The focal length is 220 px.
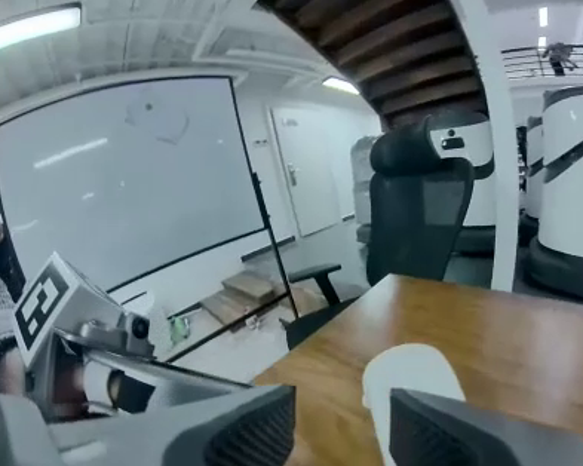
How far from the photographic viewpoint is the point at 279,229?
11.046 feet

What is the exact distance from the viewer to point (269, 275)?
8.231 ft

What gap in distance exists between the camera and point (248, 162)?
1.267 meters

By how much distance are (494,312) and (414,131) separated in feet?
1.824

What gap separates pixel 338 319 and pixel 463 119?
5.546 ft

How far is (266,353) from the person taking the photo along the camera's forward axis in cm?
157.9

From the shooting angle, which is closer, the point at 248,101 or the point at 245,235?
the point at 245,235

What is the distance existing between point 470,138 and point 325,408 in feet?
5.803

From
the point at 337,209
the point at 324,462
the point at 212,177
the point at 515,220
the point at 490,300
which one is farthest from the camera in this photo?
the point at 337,209

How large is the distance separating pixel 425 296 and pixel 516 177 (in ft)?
2.426

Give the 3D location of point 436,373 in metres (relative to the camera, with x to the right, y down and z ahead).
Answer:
(0.130, 0.126, 0.149)

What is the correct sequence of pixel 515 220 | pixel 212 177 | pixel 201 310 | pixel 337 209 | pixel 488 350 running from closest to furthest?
1. pixel 488 350
2. pixel 515 220
3. pixel 212 177
4. pixel 201 310
5. pixel 337 209

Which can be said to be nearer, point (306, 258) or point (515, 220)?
point (515, 220)

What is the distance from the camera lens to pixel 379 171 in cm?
84.9

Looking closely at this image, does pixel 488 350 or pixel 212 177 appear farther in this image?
pixel 212 177

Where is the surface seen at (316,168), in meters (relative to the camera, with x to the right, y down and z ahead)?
(0.397, -1.084, 3.751)

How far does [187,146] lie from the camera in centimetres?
108.1

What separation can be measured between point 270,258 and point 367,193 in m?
1.649

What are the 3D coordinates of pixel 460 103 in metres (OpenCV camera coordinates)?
(1.708, -1.509, 1.886)

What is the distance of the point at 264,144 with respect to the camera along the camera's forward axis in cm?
325.3

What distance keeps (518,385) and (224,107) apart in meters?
1.482

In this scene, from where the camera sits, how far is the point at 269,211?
3277 mm

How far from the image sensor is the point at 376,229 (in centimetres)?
90.1
